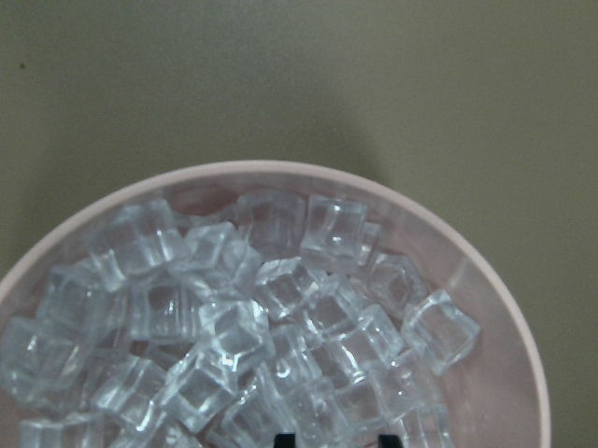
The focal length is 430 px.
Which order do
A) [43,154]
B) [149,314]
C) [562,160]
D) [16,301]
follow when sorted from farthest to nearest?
1. [562,160]
2. [43,154]
3. [149,314]
4. [16,301]

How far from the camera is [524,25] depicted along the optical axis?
0.23 m

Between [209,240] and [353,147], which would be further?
[353,147]

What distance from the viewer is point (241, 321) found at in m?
0.17

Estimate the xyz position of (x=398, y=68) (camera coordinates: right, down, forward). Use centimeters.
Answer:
(5.2, -8.2, 22.9)

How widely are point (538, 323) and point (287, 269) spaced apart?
0.17 metres

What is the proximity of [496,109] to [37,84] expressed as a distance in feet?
0.78

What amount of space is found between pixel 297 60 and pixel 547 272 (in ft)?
0.60

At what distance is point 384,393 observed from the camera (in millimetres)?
183

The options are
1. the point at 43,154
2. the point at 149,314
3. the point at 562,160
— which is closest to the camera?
the point at 149,314

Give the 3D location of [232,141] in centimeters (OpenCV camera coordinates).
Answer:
(-3.5, -4.2, 22.5)

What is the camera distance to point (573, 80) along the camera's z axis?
23.8cm

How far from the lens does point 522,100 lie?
23.7 centimetres

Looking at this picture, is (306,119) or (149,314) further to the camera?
(306,119)

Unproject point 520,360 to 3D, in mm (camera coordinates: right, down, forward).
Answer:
(77, 48, 151)

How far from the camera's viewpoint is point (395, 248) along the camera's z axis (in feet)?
0.57

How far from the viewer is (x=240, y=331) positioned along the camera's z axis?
167 mm

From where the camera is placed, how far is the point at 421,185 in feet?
0.78

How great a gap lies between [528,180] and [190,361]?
20.1cm

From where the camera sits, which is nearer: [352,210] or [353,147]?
[352,210]

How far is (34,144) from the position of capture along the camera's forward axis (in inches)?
8.50

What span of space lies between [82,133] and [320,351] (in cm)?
15.8
